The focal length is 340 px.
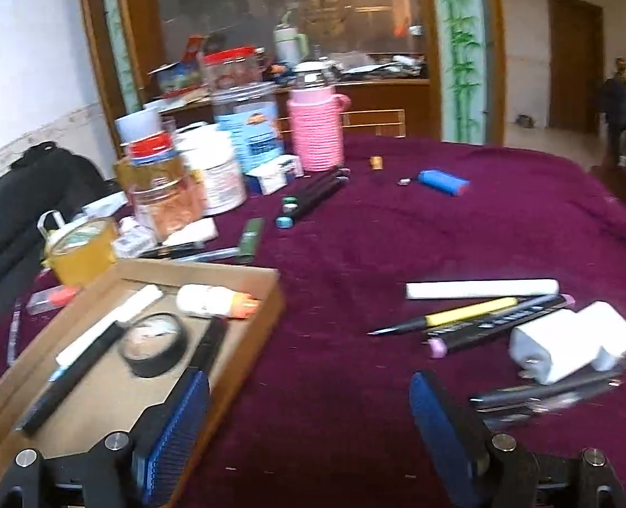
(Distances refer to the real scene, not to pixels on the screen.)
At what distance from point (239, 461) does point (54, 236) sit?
1.01 m

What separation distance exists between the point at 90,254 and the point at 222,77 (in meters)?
0.33

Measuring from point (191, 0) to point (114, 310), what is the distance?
5.122 feet

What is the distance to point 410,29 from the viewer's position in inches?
43.34

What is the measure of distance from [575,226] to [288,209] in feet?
1.29

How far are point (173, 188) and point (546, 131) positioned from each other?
4.74 metres

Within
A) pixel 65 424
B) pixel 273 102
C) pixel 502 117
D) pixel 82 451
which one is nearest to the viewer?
pixel 82 451

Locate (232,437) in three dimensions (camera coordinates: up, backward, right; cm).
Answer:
(-11.9, -19.5, -5.3)

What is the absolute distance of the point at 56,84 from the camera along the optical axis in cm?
123.2

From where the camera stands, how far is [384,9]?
1075mm

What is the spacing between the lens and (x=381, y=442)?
0.599 ft

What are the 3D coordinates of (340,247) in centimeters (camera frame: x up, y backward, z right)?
(0.7, -36.8, 3.0)

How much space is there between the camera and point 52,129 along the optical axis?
4.166 feet

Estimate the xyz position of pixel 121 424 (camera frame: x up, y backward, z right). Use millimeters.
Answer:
(-120, -195, -138)

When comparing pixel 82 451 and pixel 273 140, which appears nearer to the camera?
pixel 82 451

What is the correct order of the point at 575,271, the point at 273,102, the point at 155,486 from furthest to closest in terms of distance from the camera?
1. the point at 273,102
2. the point at 575,271
3. the point at 155,486

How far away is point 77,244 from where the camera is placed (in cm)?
40.2

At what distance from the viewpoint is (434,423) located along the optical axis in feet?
0.29

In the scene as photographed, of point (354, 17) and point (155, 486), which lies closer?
point (155, 486)

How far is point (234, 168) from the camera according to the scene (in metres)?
0.47

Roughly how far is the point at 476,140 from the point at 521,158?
2.691 feet

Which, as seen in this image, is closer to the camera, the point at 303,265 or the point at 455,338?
the point at 455,338

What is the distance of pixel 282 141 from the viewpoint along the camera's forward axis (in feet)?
1.84
